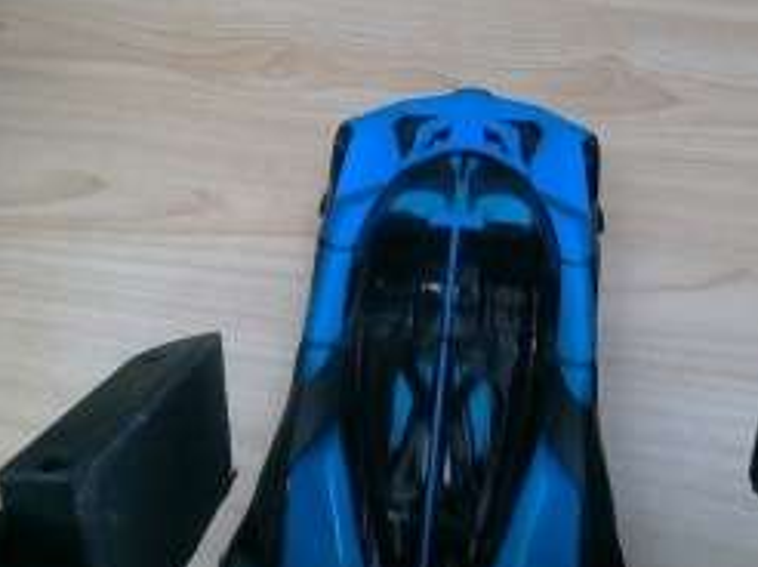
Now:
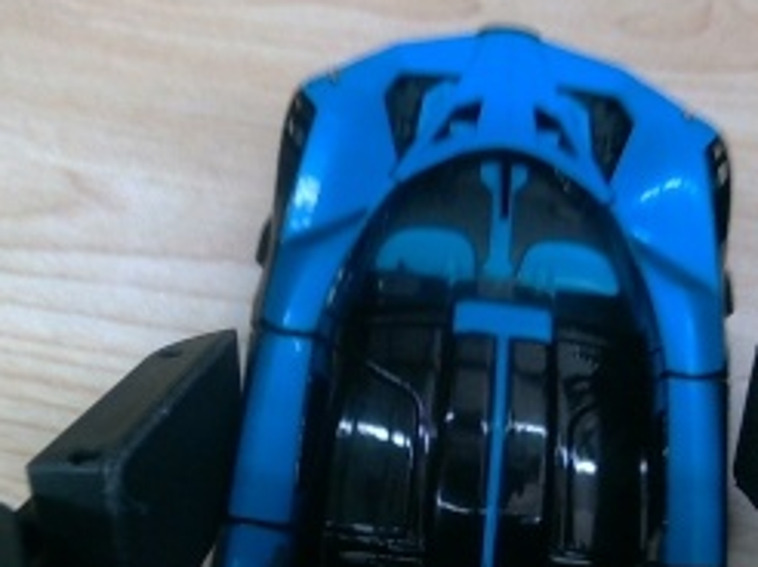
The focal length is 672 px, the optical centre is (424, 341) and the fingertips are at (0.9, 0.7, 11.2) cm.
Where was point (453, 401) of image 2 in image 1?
[429, 265]
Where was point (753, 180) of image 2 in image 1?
[640, 176]
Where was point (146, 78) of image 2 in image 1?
[245, 135]
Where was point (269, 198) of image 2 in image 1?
[325, 185]
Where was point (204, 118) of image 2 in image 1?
[282, 156]
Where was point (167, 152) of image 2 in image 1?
[259, 176]
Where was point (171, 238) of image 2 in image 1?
[261, 224]
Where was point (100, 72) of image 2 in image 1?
[216, 133]
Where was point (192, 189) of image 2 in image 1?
[275, 196]
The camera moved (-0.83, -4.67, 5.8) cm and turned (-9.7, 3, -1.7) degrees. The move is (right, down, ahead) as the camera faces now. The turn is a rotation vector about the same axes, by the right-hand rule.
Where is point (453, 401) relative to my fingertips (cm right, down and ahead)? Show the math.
Same point in image 1: (429, 265)
Lens distortion: small
Corrected for the turn = (429, 265) rotated by (9.7, -3, 1.7) degrees = (397, 146)
Shift in y = 146 − 401 = -255 px
Pixels from centre = 146 − 341 = -195 px
Depth = (focal length × move down − pixels from centre × move ahead) / shift = (672 × (-4.67) − (-195) × 5.8) / (-255) = (-3138.24 − (-1131)) / (-255) = -2007.24 / (-255) = 7.9 cm
Right of the camera = (x − centre x) × depth / focal length = (453 − 424) × 7.9 / 672 = 0.3 cm
Down from the camera = (y − centre y) × depth / focal length = (401 − 341) × 7.9 / 672 = 0.7 cm
Offset = (right, down, depth) − fingertips = (0.3, 0.7, 7.9) − (0.9, 0.7, 11.2) = (-0.6, 0.0, -3.3) cm
Between the fingers? maybe
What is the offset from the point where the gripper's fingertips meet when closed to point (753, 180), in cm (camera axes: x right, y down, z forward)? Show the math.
Same point in image 1: (640, 176)
Lens distortion: small
Corrected for the turn = (640, 176) rotated by (9.7, -3, 1.7) degrees = (620, 59)
Shift in x = 620 − 753 = -133 px
Pixels from centre = 620 − 424 = 196 px
Depth = (focal length × move right − pixels from centre × move ahead) / shift = (672 × (-0.83) − 196 × 5.8) / (-133) = (-557.76 − 1136.8) / (-133) = -1694.56 / (-133) = 12.7 cm
Right of the camera = (x − centre x) × depth / focal length = (753 − 424) × 12.7 / 672 = 6.2 cm
Down from the camera = (y − centre y) × depth / focal length = (180 − 341) × 12.7 / 672 = -3.0 cm
Offset = (right, down, depth) − fingertips = (6.2, -3.0, 12.7) − (0.9, 0.7, 11.2) = (5.3, -3.7, 1.5) cm
Between the fingers? no
